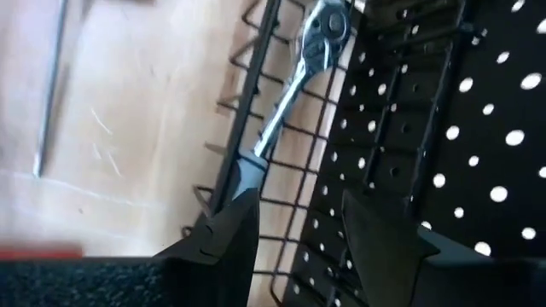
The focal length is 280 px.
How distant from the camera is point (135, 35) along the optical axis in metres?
0.154

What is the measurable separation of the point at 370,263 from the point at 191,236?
0.052m

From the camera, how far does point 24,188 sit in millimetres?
138

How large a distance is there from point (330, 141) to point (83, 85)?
0.160 m

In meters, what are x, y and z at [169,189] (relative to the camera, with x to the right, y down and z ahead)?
(-0.069, 0.022, 0.176)

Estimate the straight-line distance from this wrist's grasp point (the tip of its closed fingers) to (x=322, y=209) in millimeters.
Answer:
99

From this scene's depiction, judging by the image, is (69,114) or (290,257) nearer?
(69,114)

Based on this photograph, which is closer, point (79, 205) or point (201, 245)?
point (201, 245)

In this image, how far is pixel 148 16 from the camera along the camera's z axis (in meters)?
0.156

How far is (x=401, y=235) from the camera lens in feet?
0.222

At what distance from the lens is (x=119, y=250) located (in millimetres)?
165

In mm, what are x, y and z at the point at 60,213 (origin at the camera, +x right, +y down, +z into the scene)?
(-117, 32, 147)

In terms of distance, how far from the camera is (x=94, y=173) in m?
0.153

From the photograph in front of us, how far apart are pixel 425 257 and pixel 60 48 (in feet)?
0.586

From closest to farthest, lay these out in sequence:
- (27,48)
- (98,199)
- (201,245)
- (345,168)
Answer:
(201,245), (27,48), (98,199), (345,168)

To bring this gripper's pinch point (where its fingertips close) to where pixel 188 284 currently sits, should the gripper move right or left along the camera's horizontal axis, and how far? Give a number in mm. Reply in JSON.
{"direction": "left", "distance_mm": 24}

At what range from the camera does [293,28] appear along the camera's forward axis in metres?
0.206

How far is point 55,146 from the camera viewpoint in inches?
5.59

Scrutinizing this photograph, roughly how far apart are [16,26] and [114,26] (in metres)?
0.041

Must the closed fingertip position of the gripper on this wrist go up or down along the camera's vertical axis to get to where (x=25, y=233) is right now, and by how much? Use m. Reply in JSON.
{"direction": "down", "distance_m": 0.022}

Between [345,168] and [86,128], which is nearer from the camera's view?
[86,128]

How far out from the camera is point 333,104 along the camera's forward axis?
213 millimetres

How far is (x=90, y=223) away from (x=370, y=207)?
15.4 centimetres

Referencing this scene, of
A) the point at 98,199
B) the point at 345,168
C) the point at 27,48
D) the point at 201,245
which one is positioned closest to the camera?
the point at 201,245

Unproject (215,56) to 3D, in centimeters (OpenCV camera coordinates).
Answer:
(-4.0, -6.4, 17.9)

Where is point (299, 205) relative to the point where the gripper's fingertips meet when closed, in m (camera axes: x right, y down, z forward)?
(0.007, 0.021, 0.106)

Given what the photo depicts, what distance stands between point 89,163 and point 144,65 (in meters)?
0.063
